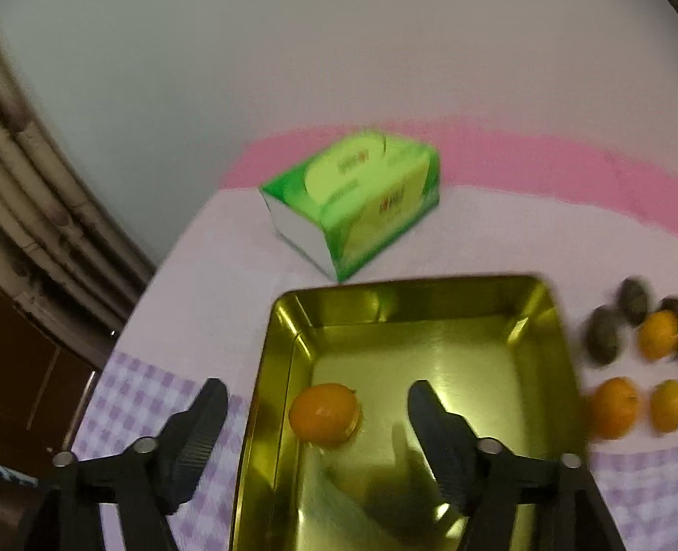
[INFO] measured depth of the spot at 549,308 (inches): 5.9
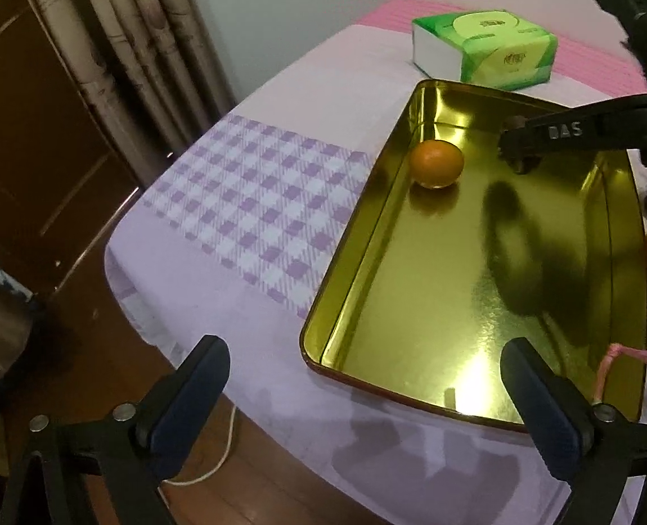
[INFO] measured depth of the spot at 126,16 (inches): 24.8
